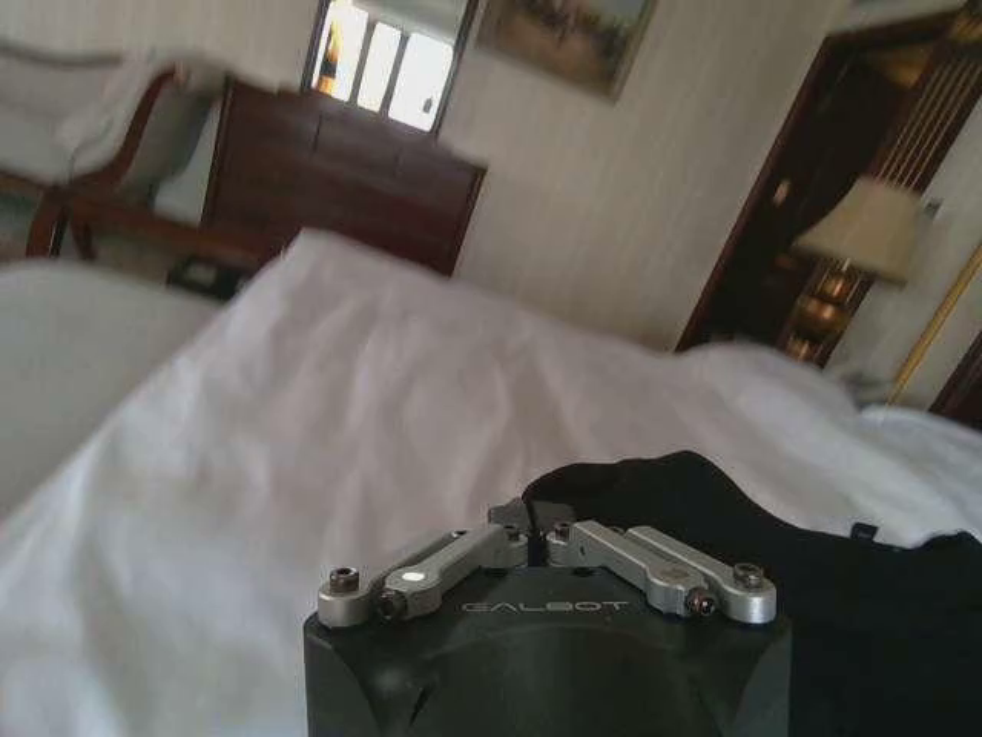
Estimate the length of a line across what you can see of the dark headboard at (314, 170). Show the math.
True size ≈ 113.2 cm
Edges: (214, 152), (474, 201)
Size in pixels = sqrt((474 - 214)^2 + (201 - 152)^2) = 265 px
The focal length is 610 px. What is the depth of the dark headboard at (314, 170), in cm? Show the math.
Depth = focal length * true size / size in pixels = 610 * 113.2 / 265 = 260.6 cm
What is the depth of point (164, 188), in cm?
294.6
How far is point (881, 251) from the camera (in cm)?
217.5
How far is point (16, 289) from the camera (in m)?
1.06
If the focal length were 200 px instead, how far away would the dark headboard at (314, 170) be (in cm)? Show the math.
Depth = focal length * true size / size in pixels = 200 * 113.2 / 265 = 85.4 cm
